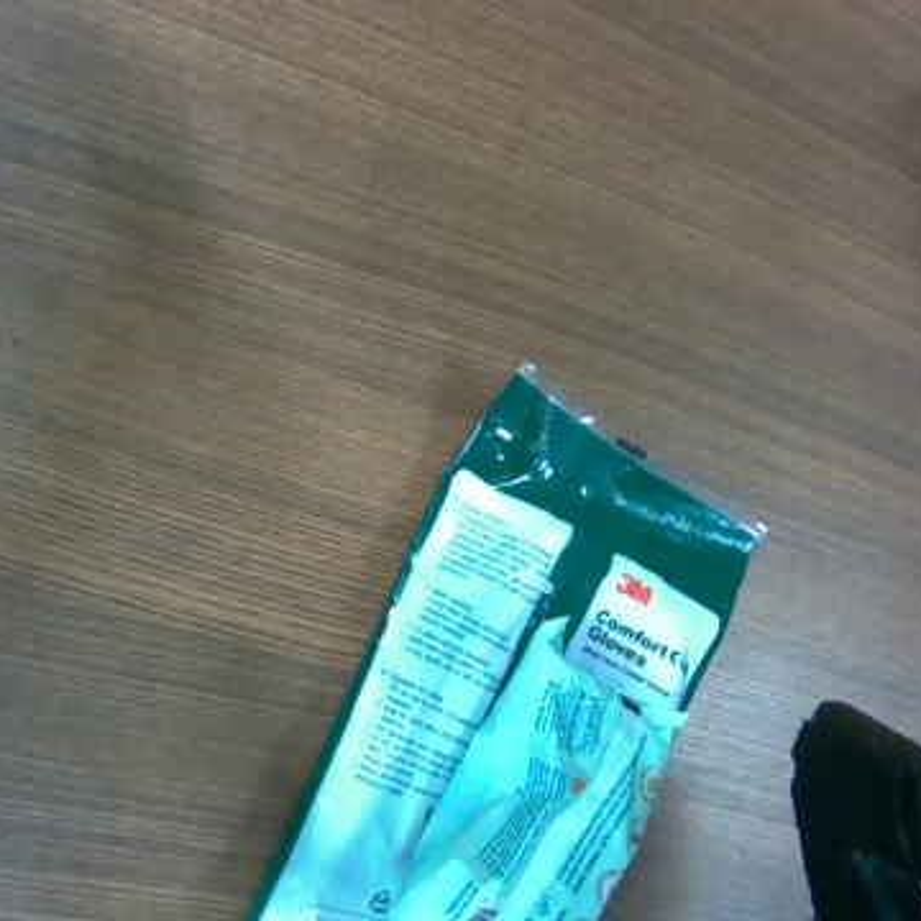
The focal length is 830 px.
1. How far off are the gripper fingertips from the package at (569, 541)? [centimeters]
23.2
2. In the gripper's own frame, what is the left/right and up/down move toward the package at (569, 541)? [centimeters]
7.8 right, 9.2 down
